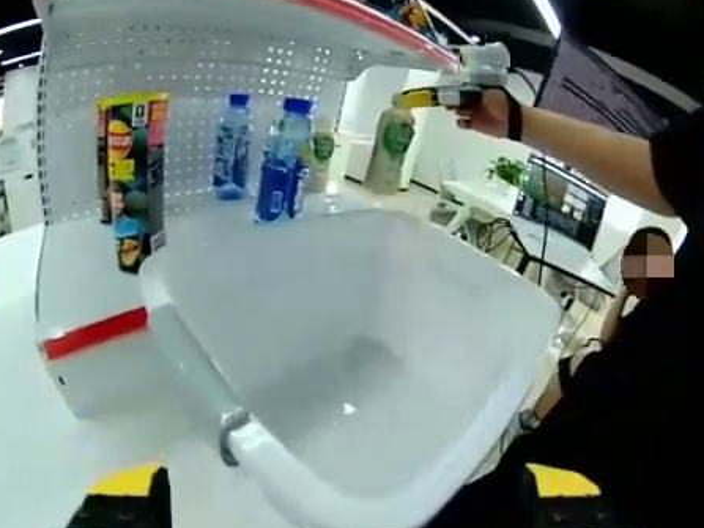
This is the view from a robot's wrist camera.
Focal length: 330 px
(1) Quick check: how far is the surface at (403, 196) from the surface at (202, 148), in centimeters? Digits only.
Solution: 436.0
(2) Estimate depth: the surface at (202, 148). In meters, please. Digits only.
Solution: 0.611
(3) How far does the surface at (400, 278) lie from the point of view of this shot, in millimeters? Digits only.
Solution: 542
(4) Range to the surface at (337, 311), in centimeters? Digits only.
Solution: 50.5
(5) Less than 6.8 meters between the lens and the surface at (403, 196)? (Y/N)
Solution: Y.
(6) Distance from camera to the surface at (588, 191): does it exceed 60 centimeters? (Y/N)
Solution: Y.
